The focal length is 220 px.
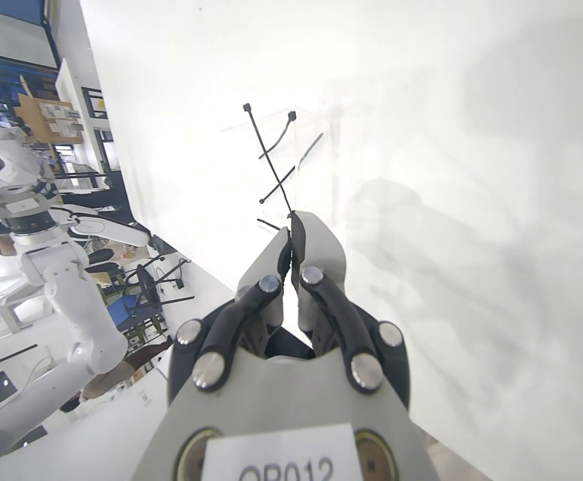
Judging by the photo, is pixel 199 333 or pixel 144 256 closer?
pixel 199 333

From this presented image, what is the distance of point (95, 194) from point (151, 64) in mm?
2507

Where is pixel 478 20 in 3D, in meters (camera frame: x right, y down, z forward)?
(0.084, -0.096, 0.093)

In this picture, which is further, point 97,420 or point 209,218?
point 97,420

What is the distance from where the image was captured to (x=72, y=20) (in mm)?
2514

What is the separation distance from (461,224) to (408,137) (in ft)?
0.195

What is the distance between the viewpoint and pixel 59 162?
1827mm

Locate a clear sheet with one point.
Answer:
[336,154]

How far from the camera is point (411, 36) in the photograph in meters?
0.110

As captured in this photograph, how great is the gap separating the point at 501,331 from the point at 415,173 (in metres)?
0.101

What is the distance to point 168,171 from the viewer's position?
389mm

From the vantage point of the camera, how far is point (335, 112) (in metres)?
0.149

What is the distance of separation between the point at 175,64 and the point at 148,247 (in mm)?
3039

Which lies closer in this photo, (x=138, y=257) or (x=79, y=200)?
(x=79, y=200)

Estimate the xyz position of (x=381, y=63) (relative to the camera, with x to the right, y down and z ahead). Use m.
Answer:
(0.053, -0.100, 0.123)

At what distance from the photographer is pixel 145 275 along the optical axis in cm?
243.0

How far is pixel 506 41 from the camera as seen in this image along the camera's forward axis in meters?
0.089

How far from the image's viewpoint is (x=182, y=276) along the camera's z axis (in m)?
2.775
